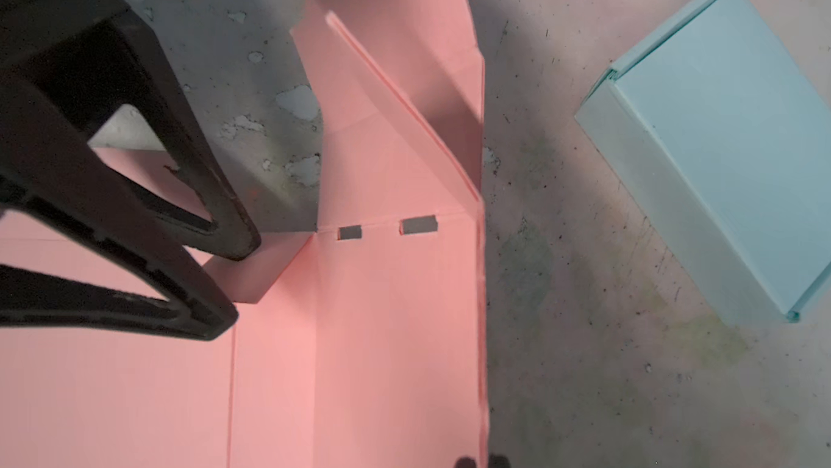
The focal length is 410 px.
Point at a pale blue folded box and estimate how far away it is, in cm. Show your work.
Position in the image: (737, 146)
Edge pixels: (644, 38), (828, 285)
Span in the image = √((828 − 644)² + (285 − 38)²) = 308 px
Physical span ≈ 15.2 cm
Depth = focal length × physical span / span in the image = 410 × 15.2 / 308 = 20.2 cm
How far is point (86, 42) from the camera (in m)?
0.116
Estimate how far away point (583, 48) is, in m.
0.259
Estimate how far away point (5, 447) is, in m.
0.160
